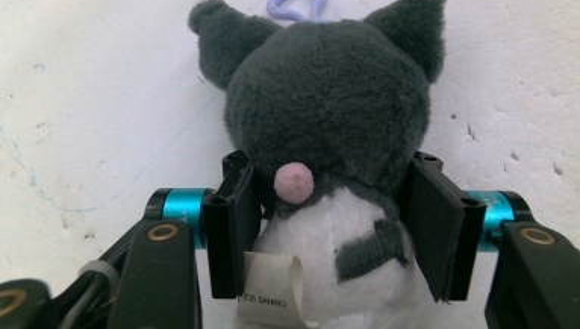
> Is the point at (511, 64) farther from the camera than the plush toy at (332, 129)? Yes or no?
yes
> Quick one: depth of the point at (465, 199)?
~0.071 m
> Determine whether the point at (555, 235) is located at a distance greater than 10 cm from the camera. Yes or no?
no
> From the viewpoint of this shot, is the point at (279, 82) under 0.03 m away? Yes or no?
no
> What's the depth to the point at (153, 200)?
~0.081 m
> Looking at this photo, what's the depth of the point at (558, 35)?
~0.122 m
